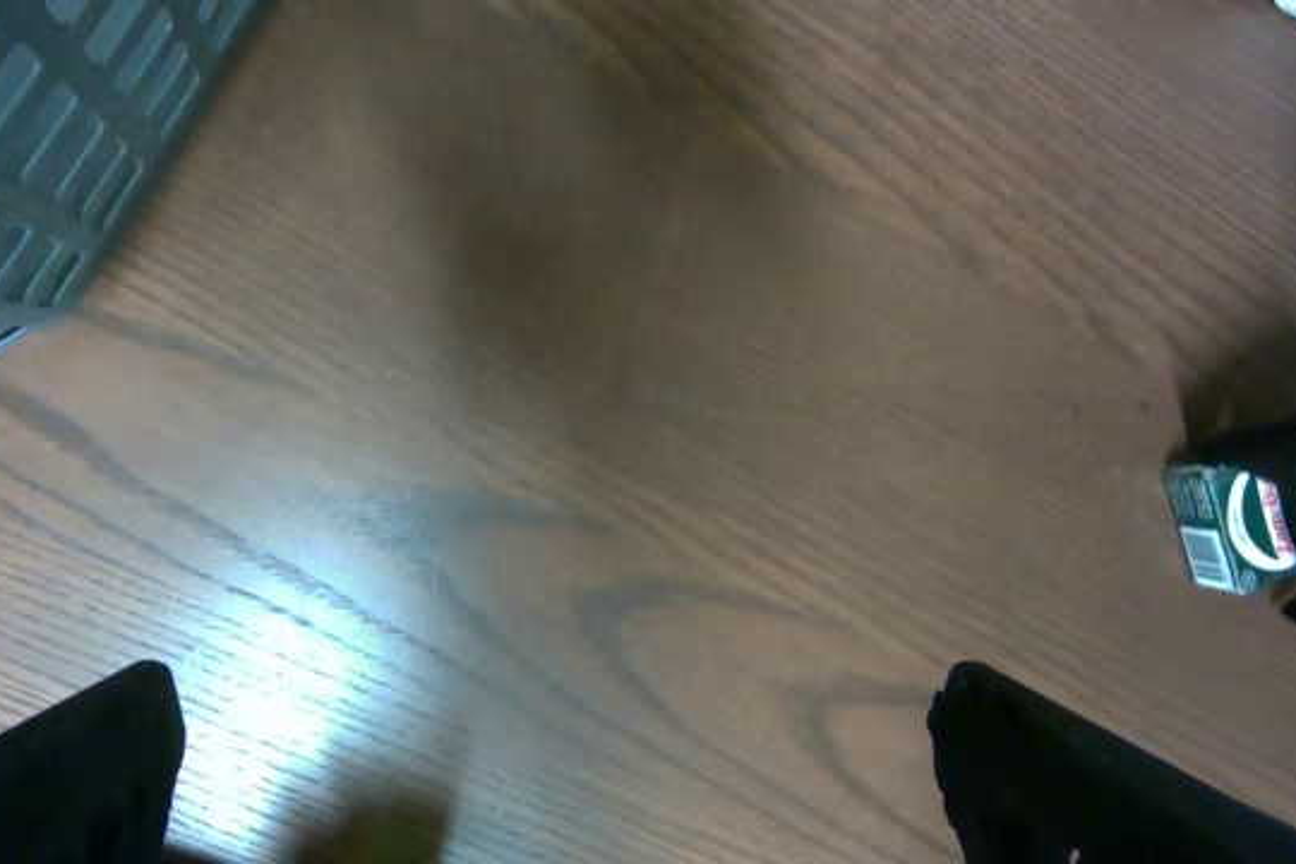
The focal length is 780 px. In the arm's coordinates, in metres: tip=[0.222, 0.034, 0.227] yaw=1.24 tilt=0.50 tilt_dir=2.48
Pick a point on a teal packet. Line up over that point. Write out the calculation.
Teal packet: at (1234, 481)
Spot straight below the gripper: (449, 517)
Error right in the picture ≈ 0.350 m
Error up in the picture ≈ 0.020 m
Picture right, in the arm's axes = (cos(yaw), sin(yaw)) = (cos(1.24), sin(1.24)) = (0.325, 0.946)
Picture up, in the arm's axes = (-sin(yaw), cos(yaw)) = (-0.946, 0.325)
Move = error right · picture right + error up · picture up = 0.350 · (0.325, 0.946) + 0.020 · (-0.946, 0.325) = (0.095, 0.338) m
Goal = tip + move = (0.222, 0.034) + (0.095, 0.338) = (0.317, 0.372) m
Distance to move = √(0.095² + 0.338²) = 0.351 m
Lined up before the move (within 0.02 m)? 0.351 ≥ 0.02, so no
